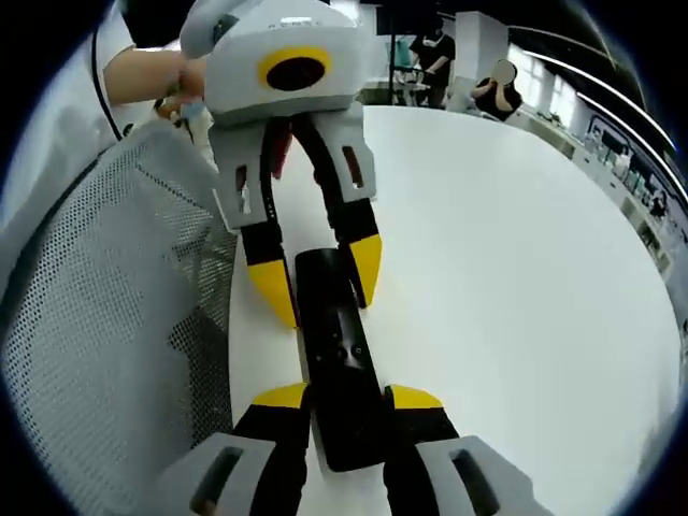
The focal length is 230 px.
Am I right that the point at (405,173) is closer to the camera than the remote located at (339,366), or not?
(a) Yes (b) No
b
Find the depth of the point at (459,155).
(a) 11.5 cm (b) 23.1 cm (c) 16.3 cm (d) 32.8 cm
d
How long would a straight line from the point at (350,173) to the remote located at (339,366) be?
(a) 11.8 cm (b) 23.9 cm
a
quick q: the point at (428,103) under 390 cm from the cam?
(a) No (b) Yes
b
